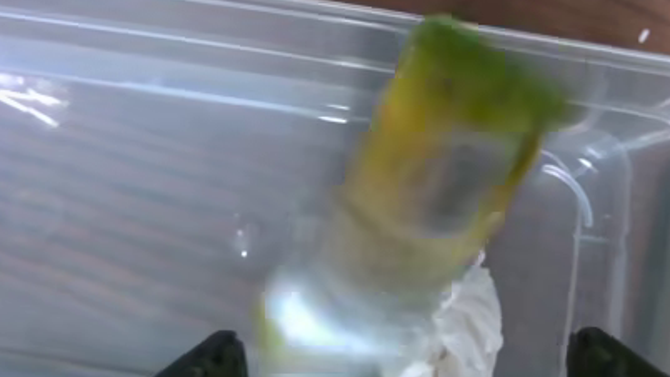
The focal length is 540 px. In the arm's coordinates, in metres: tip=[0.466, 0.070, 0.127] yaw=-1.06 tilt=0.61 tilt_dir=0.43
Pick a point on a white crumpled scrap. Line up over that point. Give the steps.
White crumpled scrap: pixel (444, 356)
Spot straight below the gripper: (381, 297)
Error right in the picture ~ 0.022 m
Error up in the picture ~ -0.018 m
Picture right, in the arm's axes = (cos(yaw), sin(yaw)) = (cos(-1.06), sin(-1.06)) = (0.489, -0.872)
Picture up, in the arm's axes = (-sin(yaw), cos(yaw)) = (0.872, 0.489)
Move = error right * picture right + error up * picture up = 0.022 * (0.489, -0.872) + (-0.018) * (0.872, 0.489) = (-0.005, -0.028) m
Target = tip + move = (0.466, 0.070) + (-0.005, -0.028) = (0.461, 0.042) m
Distance to move = sqrt((-0.005)**2 + (-0.028)**2) = 0.028 m
Lined up already (within 0.02 m)? 0.028 >= 0.02, so no
